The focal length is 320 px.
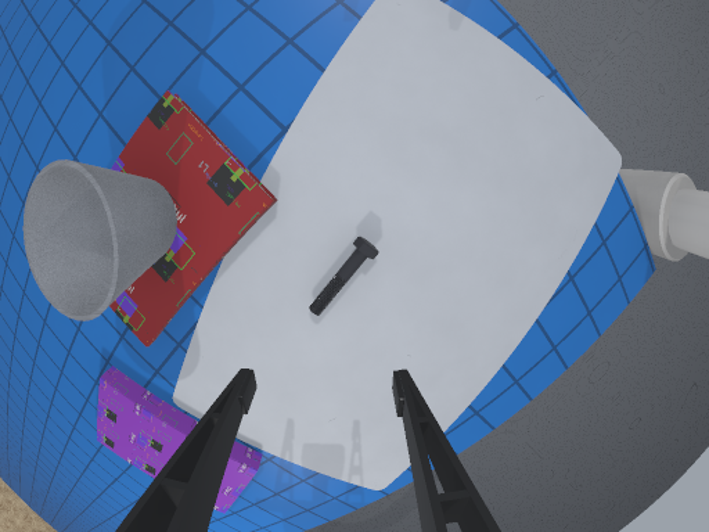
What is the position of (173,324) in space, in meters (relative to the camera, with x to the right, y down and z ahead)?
(-0.152, 0.049, 0.237)

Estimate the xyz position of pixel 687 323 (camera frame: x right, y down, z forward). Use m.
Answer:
(1.810, 0.312, 1.039)

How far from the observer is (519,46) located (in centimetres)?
18.0

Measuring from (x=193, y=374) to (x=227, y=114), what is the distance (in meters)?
0.217

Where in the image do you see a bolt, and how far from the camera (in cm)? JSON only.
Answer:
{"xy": [344, 273], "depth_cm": 21.3}

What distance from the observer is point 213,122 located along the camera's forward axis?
0.195 m

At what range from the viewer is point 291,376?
0.816 feet

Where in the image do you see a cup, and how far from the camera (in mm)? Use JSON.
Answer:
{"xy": [85, 237], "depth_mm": 168}

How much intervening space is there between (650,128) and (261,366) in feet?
4.916

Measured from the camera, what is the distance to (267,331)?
9.35 inches

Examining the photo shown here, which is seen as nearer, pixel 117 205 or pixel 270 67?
pixel 117 205

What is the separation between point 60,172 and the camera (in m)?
0.119

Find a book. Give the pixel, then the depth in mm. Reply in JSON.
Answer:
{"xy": [200, 207], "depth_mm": 198}

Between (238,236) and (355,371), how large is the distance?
0.453ft

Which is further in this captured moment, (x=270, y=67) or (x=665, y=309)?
(x=665, y=309)

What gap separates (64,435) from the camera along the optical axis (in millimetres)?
291

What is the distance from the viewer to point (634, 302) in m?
0.988

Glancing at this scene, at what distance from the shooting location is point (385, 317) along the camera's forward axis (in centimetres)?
23.5

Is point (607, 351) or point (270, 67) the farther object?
point (607, 351)

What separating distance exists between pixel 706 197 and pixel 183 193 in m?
0.427
